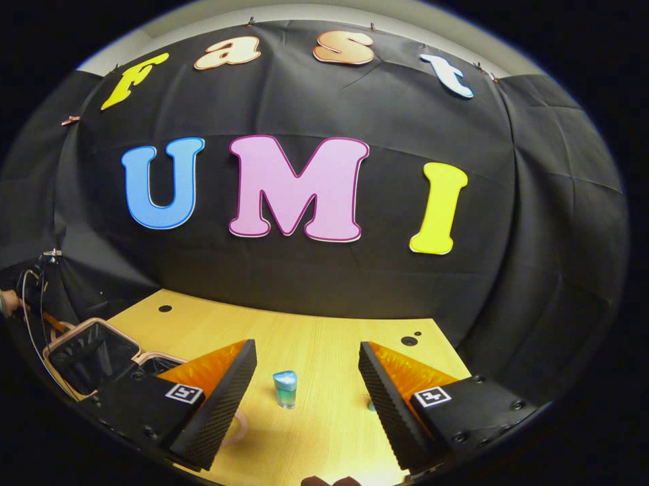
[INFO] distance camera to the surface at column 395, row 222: 584 millimetres.
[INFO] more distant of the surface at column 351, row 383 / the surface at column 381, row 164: The surface at column 381, row 164.
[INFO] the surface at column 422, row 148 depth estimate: 522 millimetres.
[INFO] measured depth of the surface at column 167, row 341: 441 millimetres.
